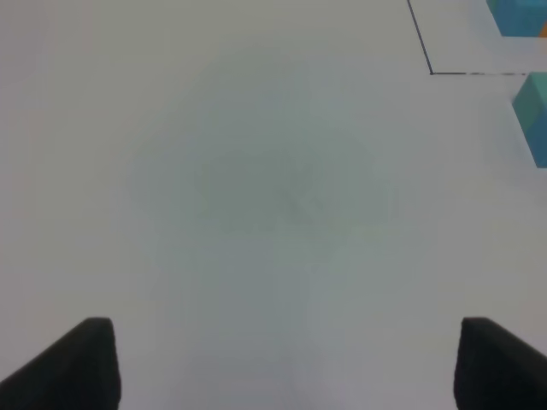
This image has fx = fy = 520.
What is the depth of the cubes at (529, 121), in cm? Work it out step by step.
Actual size ~ 7.3 cm
Endpoints: (529, 73), (529, 149)
Size in pixels = 149 - 73 = 76 px
Distance from the camera = focal length * actual size / size in pixels = 520 * 7.3 / 76 = 49.9 cm
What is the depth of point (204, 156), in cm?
44.2
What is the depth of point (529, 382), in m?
0.093
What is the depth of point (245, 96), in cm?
48.6
